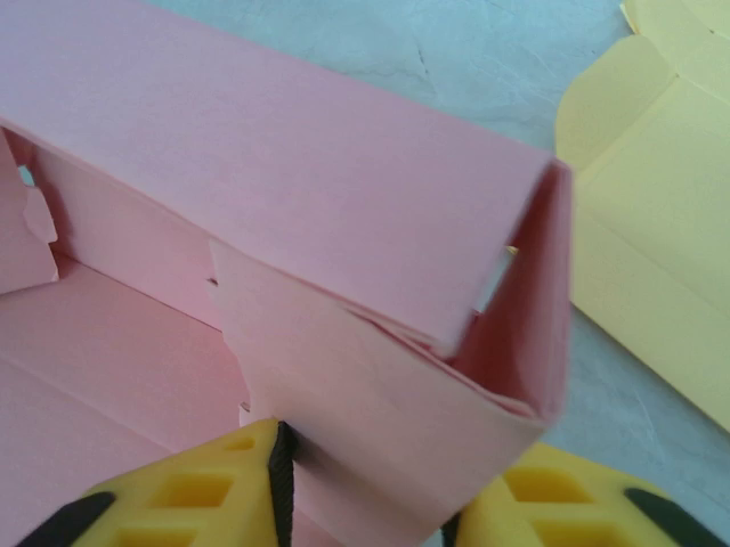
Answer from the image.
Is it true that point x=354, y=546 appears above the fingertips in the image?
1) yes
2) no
2
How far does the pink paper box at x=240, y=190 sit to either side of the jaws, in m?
Left by 0.018 m.
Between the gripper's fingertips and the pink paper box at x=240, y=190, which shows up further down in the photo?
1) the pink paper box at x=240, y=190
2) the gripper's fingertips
2
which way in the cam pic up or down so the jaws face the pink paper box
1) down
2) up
2
